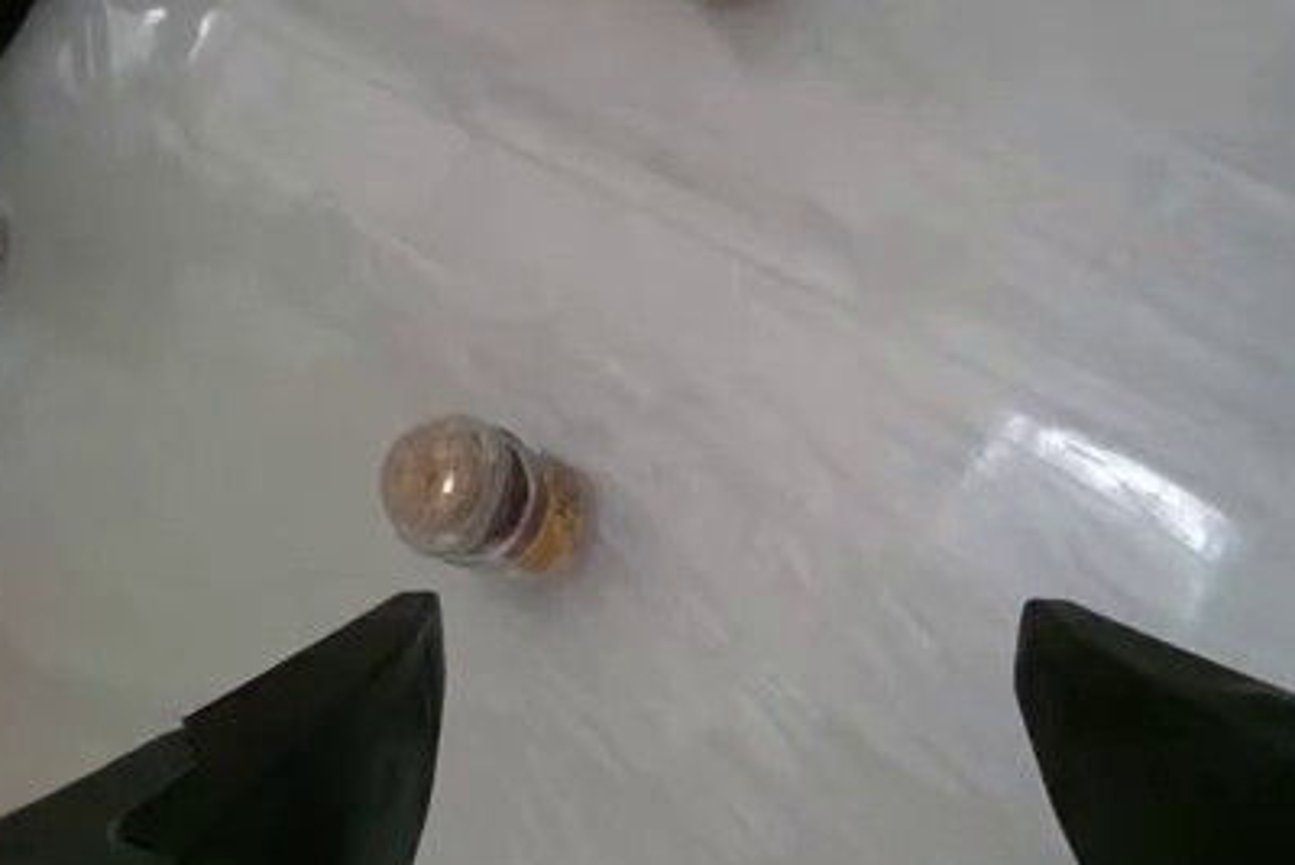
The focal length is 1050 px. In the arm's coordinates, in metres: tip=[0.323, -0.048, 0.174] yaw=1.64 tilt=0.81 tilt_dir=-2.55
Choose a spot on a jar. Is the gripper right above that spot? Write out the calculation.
Jar: pixel (484, 500)
Spot straight below the gripper: (1010, 730)
Gap right in the picture ≈ -0.116 m
Gap up in the picture ≈ 0.057 m
Picture right, in the arm's axes = (cos(yaw), sin(yaw)) = (cos(1.64), sin(1.64)) = (-0.069, 0.998)
Picture up, in the arm's axes = (-sin(yaw), cos(yaw)) = (-0.998, -0.069)
Move = gap right · picture right + gap up · picture up = -0.116 · (-0.069, 0.998) + 0.057 · (-0.998, -0.069) = (-0.049, -0.120) m
New position = tip + move = (0.323, -0.048) + (-0.049, -0.120) = (0.274, -0.168) m
Distance to move = √((-0.049)² + (-0.120)²) = 0.130 m
Lined up (within 0.02 m)? 0.130 ≥ 0.02, so no
